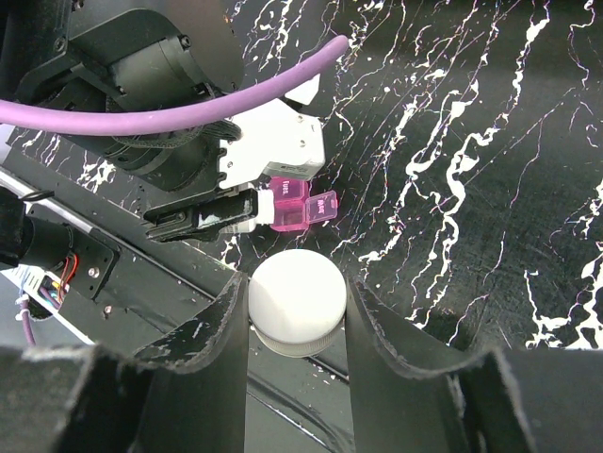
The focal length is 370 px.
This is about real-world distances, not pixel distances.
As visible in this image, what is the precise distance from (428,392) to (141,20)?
0.551ft

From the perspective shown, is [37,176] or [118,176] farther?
[37,176]

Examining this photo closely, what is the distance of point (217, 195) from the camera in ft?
0.88

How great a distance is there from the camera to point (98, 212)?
1.709 ft

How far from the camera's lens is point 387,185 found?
15.14 inches

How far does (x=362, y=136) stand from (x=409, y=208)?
0.323 ft

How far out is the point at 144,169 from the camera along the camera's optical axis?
24.3 centimetres

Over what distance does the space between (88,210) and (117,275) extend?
122 millimetres

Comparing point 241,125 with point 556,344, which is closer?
point 241,125

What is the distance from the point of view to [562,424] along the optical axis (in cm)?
3.5

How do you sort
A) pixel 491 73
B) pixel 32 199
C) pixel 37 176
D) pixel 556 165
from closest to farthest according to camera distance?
1. pixel 556 165
2. pixel 491 73
3. pixel 32 199
4. pixel 37 176

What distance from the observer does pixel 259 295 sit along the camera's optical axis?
0.14 meters

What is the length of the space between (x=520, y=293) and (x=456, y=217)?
87 millimetres

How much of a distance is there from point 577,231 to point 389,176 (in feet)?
0.57

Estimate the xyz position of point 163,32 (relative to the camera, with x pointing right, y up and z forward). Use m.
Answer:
(-0.060, 0.084, 0.155)

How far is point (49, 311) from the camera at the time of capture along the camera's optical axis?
505 mm

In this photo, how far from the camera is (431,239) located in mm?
357

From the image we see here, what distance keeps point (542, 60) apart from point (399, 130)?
0.15m

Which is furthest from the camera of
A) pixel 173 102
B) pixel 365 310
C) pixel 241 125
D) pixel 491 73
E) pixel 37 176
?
pixel 37 176

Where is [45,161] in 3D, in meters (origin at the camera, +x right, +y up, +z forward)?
(-0.416, 0.110, 0.584)

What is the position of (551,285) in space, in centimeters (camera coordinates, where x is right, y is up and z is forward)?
(21.2, -4.7, 31.4)

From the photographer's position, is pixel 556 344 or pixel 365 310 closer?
pixel 365 310

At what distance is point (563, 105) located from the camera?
345 mm
